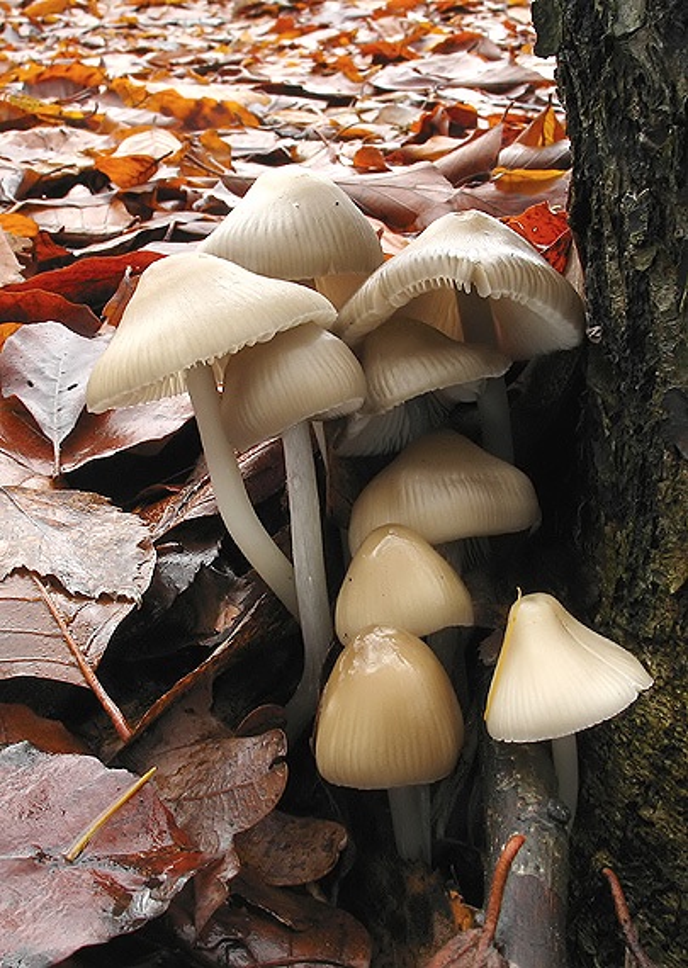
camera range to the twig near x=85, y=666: 33 cm
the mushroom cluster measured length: 14 cm
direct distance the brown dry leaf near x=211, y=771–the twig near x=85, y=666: 4 cm
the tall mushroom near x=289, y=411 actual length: 8 cm
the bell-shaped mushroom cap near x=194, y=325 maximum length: 4 cm
